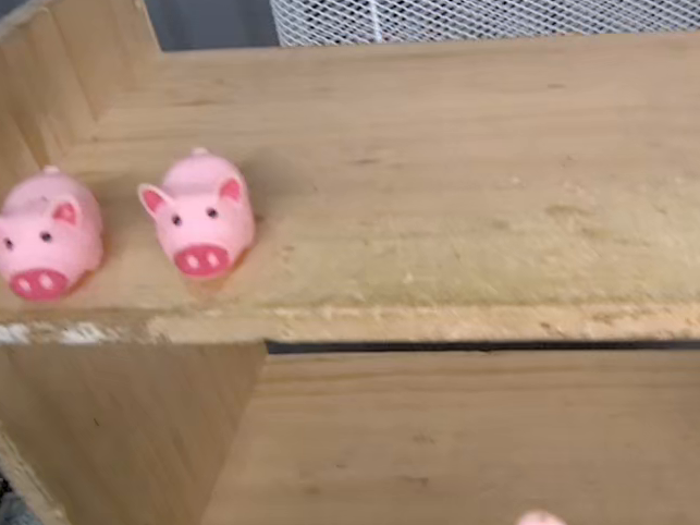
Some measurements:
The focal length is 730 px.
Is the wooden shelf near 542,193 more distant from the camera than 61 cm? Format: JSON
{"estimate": false}
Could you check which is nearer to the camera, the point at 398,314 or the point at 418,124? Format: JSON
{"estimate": "point at 398,314"}
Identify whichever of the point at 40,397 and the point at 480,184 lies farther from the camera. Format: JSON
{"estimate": "point at 40,397"}
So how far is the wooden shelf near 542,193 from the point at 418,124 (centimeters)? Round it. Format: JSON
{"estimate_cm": 8}
